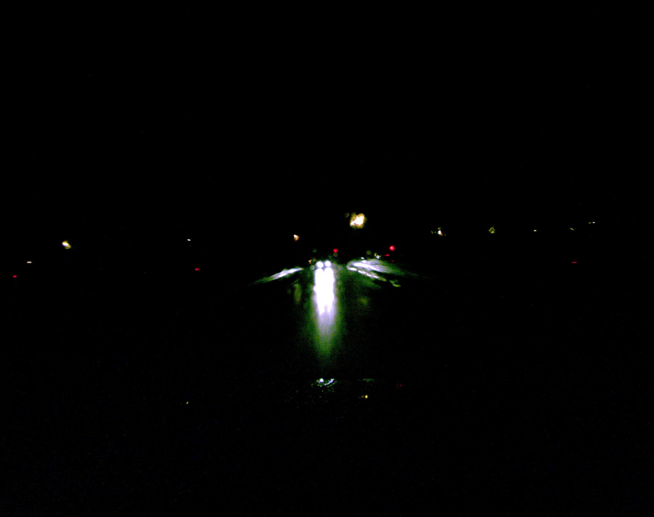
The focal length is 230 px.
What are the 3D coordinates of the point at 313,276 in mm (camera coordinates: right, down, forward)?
(-1444, 1488, 22943)

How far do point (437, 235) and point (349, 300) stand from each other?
194 feet

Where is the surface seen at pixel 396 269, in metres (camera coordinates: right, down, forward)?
(3.64, 0.45, 12.30)

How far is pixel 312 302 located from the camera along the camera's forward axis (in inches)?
352

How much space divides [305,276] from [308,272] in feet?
21.1

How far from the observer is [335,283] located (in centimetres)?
1516

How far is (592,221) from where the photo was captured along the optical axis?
24.5 m

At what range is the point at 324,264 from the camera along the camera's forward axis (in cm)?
3812

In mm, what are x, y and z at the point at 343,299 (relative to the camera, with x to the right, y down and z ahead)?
(620, 1561, 9357)

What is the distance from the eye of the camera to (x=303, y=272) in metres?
29.7

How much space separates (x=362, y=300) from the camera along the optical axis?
892cm

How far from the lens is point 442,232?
61.2 metres

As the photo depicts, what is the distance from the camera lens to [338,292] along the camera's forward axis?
1104 centimetres

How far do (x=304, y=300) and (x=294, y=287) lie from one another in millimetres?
5107

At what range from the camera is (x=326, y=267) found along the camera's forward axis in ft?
125
